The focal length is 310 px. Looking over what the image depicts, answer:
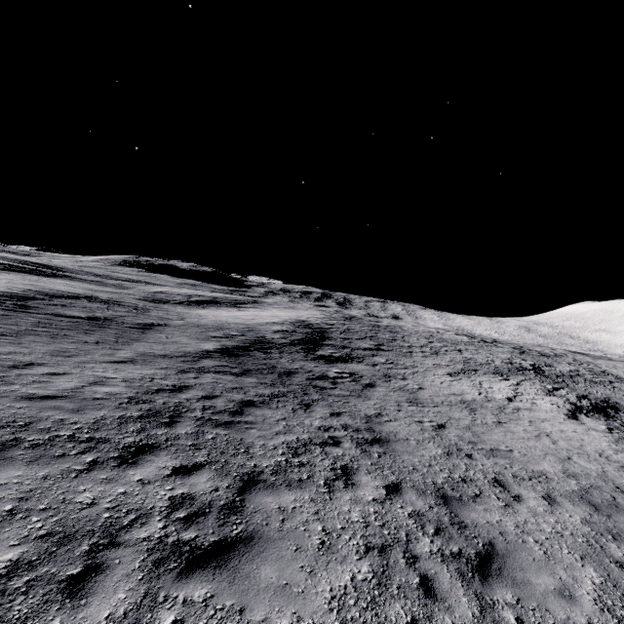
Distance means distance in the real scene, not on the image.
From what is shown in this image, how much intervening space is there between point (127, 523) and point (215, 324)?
19731mm

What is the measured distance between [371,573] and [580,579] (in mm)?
3649

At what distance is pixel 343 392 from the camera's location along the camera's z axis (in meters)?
13.5

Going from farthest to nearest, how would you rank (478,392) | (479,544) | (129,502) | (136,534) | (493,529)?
(478,392) > (493,529) > (479,544) > (129,502) > (136,534)

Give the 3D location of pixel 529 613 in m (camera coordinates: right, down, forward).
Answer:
(2.86, 3.96, 4.10)

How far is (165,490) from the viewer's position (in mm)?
4879

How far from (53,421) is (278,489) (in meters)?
4.63

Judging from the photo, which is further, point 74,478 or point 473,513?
point 473,513

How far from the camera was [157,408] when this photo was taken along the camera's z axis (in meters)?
7.91

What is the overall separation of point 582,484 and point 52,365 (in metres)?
15.5

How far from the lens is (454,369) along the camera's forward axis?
23.2m

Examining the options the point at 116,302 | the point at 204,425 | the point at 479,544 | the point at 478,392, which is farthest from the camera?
the point at 116,302

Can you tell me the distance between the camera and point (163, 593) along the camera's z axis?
3281 millimetres

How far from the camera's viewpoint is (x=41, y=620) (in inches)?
110

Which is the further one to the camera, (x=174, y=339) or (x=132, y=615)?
(x=174, y=339)

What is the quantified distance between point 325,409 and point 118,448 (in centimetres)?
656

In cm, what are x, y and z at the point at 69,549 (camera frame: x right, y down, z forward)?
(-274, 269, 353)

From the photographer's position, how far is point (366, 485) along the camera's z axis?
21.0 feet

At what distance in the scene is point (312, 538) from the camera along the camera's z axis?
4.57 meters

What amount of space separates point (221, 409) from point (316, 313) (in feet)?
115

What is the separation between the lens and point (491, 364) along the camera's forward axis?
2675 centimetres

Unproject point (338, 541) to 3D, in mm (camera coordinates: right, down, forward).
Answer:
(397, 3404, 4625)

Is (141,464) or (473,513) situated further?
(473,513)
